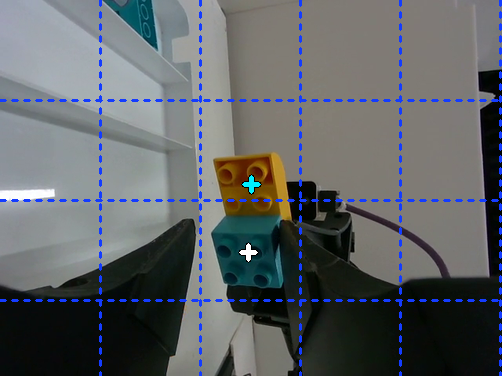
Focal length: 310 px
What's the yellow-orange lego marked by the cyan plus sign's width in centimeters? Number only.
3.5
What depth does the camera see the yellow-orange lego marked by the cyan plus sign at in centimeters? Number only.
15.8
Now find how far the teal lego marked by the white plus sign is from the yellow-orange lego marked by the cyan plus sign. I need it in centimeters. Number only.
3.5
